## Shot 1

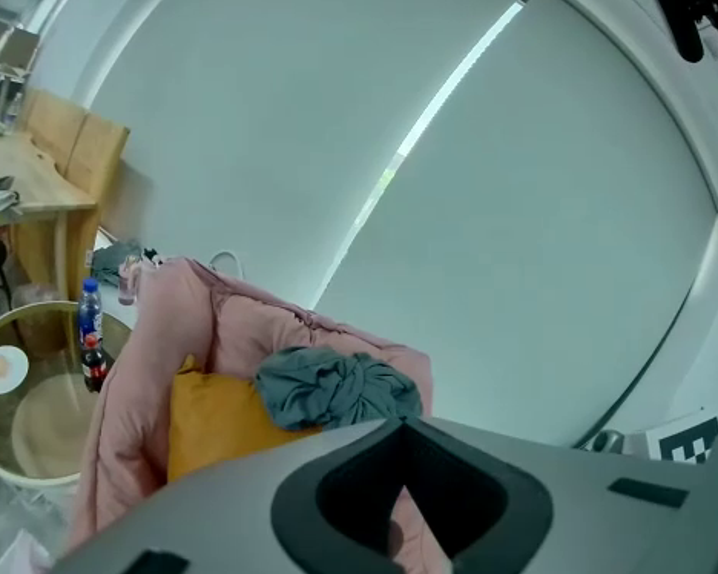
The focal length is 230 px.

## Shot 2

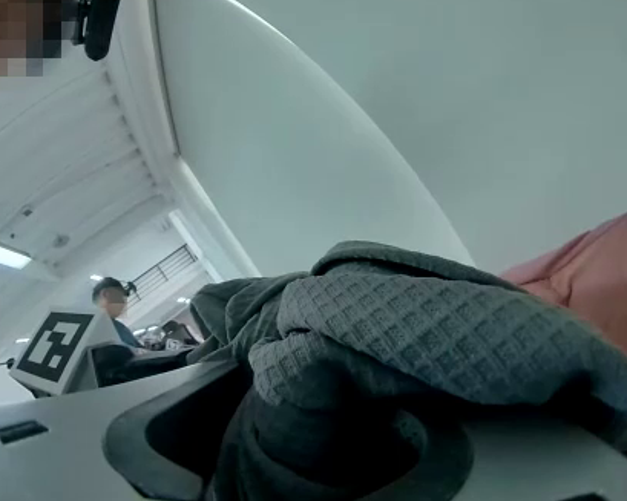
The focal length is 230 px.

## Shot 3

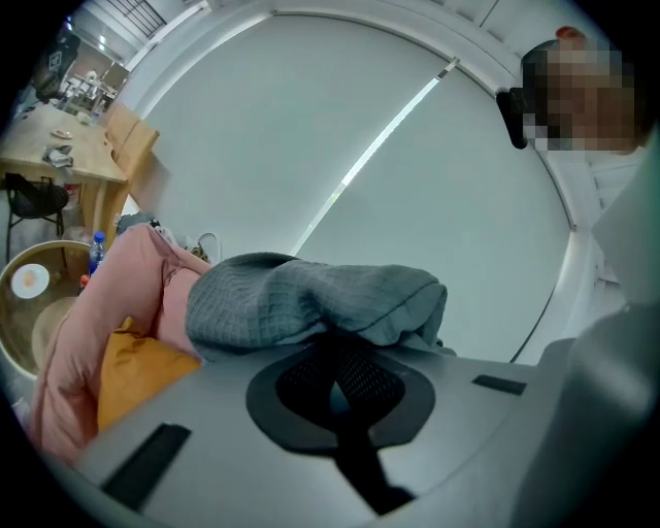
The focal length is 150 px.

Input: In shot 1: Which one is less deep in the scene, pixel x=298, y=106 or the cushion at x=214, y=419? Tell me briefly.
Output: The cushion at x=214, y=419, by the look of it.
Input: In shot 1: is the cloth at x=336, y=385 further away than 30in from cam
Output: no
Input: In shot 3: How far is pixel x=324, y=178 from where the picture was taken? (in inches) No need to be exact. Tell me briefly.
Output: The camera is 22in from pixel x=324, y=178.
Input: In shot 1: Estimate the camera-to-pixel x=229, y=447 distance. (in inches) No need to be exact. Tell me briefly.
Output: 11in, roughly.
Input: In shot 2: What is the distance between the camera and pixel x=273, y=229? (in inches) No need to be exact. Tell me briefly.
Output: That's 52in.
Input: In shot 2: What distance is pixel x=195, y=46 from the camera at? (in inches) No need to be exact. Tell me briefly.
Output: Pixel x=195, y=46 sits about 30in away.
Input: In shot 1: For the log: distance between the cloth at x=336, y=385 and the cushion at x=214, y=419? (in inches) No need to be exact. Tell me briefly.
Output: The distance is about 8in.
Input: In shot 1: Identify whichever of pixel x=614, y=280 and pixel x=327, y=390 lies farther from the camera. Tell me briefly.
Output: I think pixel x=614, y=280.
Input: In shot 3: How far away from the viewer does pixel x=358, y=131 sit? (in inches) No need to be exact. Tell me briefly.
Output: Close to 21in.
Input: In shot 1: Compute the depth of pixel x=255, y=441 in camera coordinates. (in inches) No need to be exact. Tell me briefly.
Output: 12in or so.
